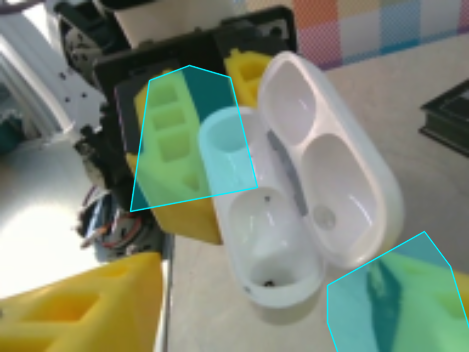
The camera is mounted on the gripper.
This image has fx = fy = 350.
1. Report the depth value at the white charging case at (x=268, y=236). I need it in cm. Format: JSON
{"answer_cm": 8}
